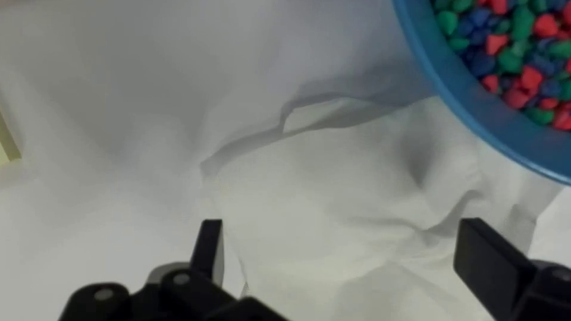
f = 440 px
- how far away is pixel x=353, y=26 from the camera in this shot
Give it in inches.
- ~7 in
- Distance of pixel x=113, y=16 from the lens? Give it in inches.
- ~8 in
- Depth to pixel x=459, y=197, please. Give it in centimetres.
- ~21 cm
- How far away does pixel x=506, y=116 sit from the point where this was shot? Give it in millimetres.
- ~140 mm
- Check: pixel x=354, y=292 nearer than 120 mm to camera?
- No
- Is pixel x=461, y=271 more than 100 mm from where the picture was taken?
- Yes
